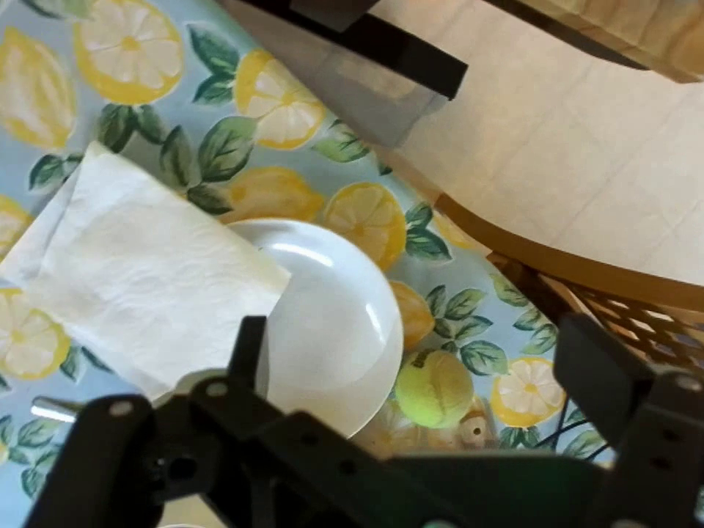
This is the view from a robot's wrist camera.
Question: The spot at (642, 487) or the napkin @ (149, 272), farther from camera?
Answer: The napkin @ (149, 272)

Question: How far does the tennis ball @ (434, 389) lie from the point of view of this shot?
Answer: 45.1 centimetres

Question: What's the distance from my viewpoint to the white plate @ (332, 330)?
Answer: 45.8 centimetres

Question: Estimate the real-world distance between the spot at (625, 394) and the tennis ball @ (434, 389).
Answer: 32.9 centimetres

